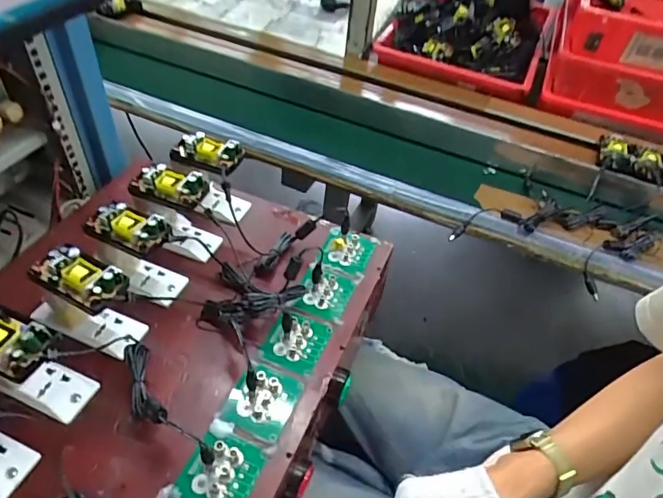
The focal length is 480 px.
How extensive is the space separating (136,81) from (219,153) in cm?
52.1

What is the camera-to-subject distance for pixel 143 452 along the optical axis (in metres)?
0.425

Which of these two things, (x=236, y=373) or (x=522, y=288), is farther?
(x=522, y=288)

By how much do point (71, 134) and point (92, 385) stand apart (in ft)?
1.217

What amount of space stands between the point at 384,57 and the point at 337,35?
0.315m

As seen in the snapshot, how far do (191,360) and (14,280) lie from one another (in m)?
0.242

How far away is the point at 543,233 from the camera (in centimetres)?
65.6

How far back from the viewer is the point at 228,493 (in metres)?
0.412

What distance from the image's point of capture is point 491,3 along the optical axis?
82.2 cm

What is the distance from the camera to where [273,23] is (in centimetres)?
123.1

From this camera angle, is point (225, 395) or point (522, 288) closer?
point (225, 395)

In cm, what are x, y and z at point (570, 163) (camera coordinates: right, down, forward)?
(35.8, -12.8, 72.2)

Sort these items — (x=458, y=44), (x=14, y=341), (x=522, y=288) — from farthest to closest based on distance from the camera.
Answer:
(x=522, y=288), (x=458, y=44), (x=14, y=341)

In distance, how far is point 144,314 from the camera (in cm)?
52.8

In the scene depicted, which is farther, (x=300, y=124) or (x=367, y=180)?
(x=300, y=124)

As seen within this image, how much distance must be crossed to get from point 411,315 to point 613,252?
32.74 inches

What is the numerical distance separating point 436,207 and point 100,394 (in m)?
0.474

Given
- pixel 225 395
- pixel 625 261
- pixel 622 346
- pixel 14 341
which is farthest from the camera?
pixel 622 346

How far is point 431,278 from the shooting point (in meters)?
1.389

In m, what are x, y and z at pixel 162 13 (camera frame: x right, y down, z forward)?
(-0.354, -0.492, 1.012)

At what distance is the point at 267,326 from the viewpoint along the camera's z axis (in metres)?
0.535

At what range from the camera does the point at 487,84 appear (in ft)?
2.614

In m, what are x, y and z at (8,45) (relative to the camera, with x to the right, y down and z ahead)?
(-0.364, -0.229, 0.544)
